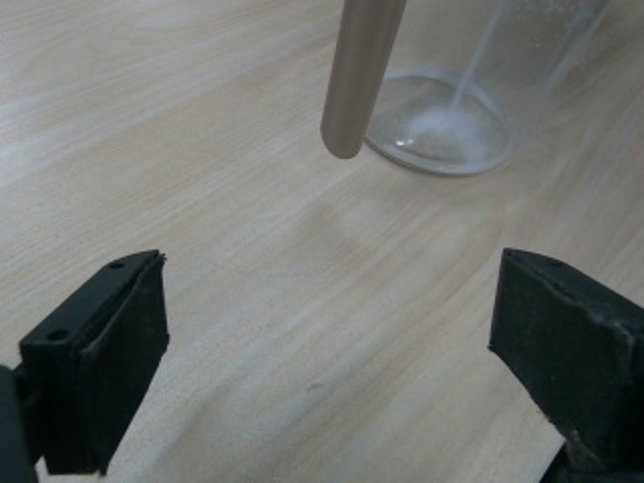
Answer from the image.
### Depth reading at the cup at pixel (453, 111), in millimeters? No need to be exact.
162 millimeters

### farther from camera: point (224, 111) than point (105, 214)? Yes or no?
Yes

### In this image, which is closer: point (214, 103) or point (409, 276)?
Point (409, 276)

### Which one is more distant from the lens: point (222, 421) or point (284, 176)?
Point (284, 176)

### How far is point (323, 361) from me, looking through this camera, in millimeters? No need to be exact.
134 millimeters

